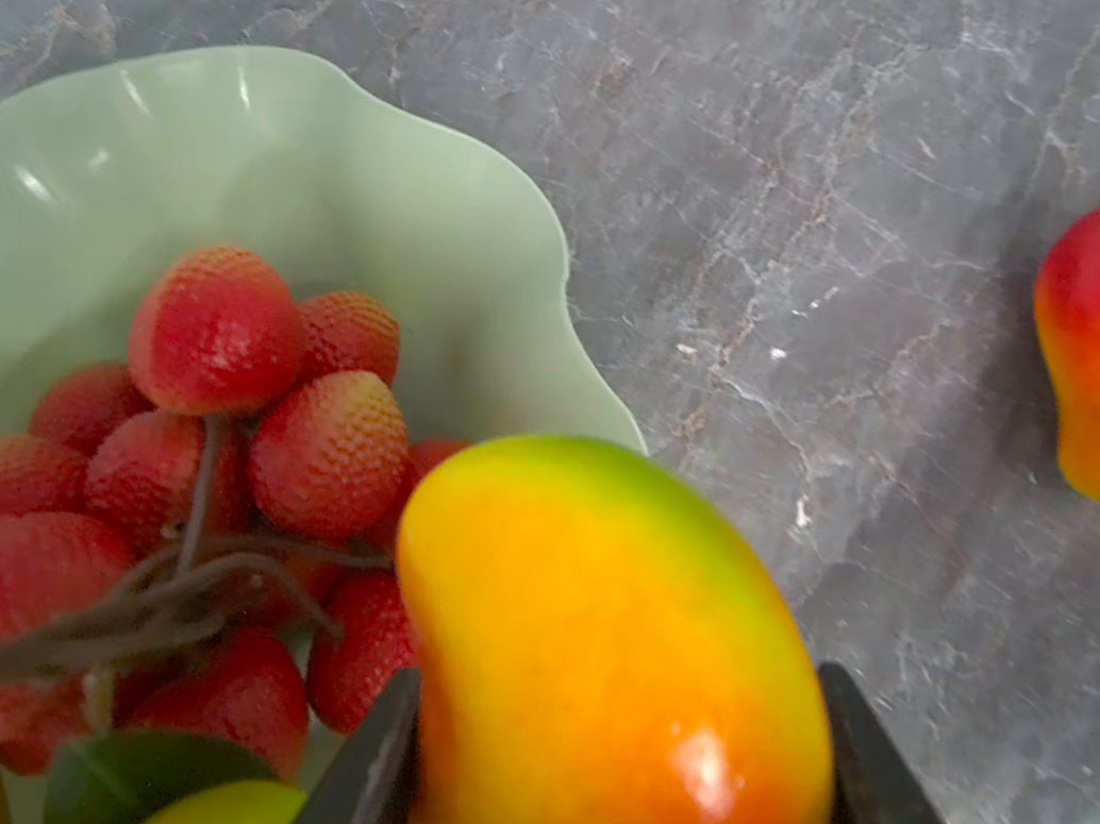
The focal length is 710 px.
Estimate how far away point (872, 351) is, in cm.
23.2
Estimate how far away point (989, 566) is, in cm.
21.8
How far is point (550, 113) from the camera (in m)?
0.25
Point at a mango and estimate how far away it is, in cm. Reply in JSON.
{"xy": [620, 805], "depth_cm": 6.4}
